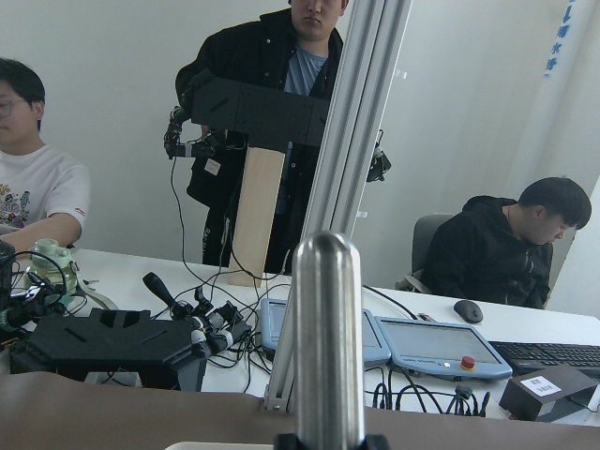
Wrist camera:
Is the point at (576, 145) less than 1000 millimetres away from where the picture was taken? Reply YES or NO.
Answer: NO
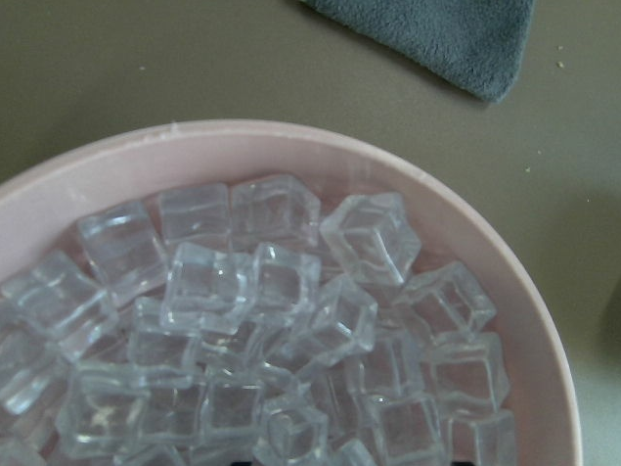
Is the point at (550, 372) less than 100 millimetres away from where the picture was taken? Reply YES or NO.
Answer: NO
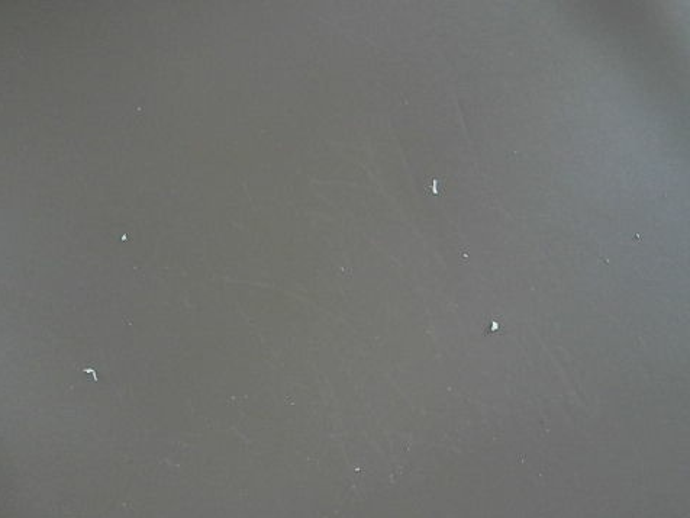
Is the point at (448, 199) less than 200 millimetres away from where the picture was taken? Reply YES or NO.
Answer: NO
